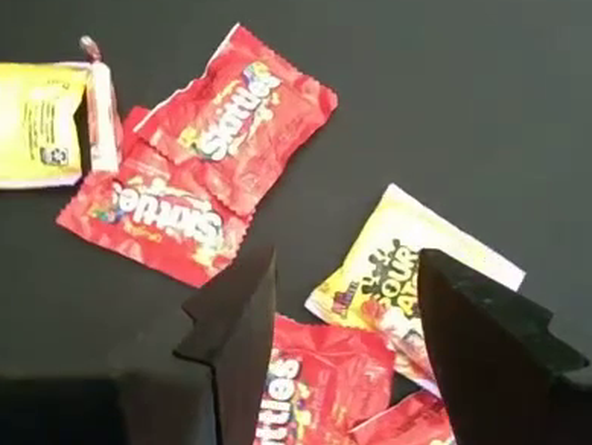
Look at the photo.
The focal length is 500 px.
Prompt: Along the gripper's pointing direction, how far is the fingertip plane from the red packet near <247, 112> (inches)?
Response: About 5.9 inches.

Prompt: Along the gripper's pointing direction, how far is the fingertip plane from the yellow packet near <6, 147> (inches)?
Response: About 5.1 inches.

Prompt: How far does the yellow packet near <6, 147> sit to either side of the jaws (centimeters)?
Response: Left 15.6 centimeters.

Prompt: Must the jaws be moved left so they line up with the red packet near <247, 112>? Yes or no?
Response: Yes.

